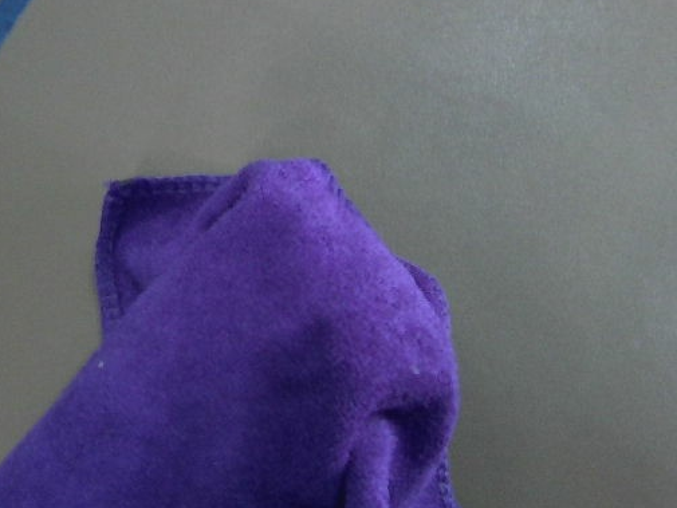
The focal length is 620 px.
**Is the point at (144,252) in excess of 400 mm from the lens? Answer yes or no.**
No

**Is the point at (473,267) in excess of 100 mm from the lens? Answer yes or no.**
Yes

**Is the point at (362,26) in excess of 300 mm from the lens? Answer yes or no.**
No

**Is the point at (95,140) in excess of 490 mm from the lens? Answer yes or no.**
No

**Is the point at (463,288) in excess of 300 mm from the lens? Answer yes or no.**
No

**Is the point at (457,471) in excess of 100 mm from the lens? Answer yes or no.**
Yes

